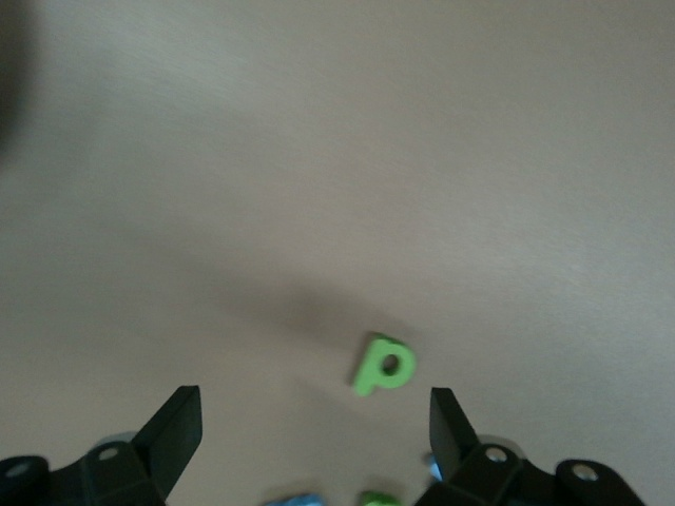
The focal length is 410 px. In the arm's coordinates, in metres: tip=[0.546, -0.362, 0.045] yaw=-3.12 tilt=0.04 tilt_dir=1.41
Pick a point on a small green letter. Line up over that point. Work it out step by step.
Small green letter: at (373, 373)
Where the gripper would land: (321, 365)
Gap right in the image ~ 0.027 m
Gap up in the image ~ -0.003 m
Image right, in the arm's axes = (cos(yaw), sin(yaw)) = (cos(-3.12), sin(-3.12)) = (-1.000, -0.022)
Image up, in the arm's axes = (-sin(yaw), cos(yaw)) = (0.022, -1.000)
Move = gap right * image right + gap up * image up = 0.027 * (-1.000, -0.022) + (-0.003) * (0.022, -1.000) = (-0.027, 0.002) m
New position = tip + move = (0.546, -0.362) + (-0.027, 0.002) = (0.519, -0.360) m
Distance to move = sqrt((-0.027)**2 + 0.002**2) = 0.027 m
Lined up already (within 0.02 m)? 0.027 >= 0.02, so no
